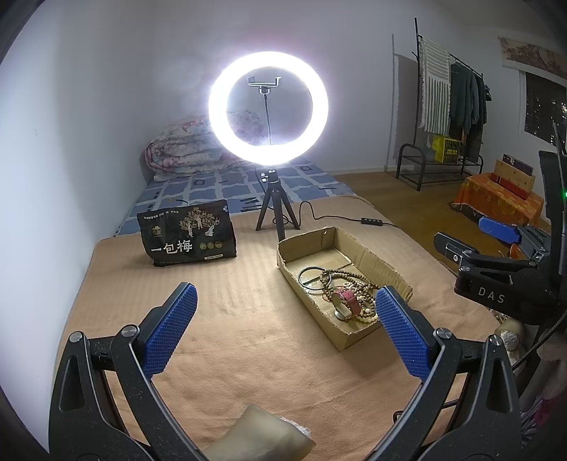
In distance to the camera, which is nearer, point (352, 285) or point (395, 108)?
point (352, 285)

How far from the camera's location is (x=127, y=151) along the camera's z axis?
822mm

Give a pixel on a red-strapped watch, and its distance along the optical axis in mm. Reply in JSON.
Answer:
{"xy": [347, 300], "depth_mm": 329}

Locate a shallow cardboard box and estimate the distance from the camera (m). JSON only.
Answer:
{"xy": [369, 261], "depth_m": 0.438}

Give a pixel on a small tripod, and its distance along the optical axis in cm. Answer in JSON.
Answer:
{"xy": [274, 194], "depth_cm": 52.2}

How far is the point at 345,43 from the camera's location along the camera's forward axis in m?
1.350

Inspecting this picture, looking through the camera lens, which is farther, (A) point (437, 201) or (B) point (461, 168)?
(B) point (461, 168)

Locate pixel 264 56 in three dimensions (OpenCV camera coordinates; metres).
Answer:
(-0.040, -0.338, 0.345)

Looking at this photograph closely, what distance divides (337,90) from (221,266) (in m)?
1.753

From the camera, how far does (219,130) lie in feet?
1.390

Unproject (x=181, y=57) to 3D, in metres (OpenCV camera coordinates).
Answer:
(-0.719, -1.157, 1.065)

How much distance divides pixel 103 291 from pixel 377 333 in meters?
0.623

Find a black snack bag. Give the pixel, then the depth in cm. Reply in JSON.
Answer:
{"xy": [188, 232], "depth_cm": 48.1}

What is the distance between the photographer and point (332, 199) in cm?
79.3

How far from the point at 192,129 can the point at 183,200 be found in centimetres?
44.7

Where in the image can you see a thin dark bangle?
[312,278]

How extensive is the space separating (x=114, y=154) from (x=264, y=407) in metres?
1.008

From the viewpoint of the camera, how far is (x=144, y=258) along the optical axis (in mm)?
508

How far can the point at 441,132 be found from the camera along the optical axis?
1.609m

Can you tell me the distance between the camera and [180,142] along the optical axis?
3.365 feet

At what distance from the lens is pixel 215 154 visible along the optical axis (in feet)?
3.752

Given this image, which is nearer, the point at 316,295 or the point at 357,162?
the point at 316,295
